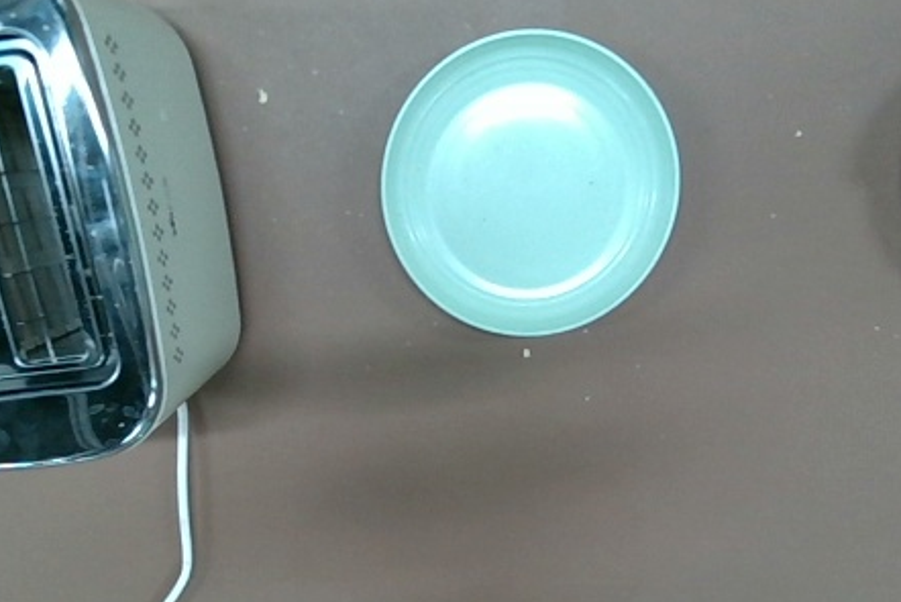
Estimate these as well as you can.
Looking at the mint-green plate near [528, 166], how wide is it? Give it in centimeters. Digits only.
19.7
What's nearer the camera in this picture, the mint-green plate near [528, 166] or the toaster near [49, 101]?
toaster
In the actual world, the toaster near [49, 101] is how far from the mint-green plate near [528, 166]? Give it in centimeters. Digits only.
29.7
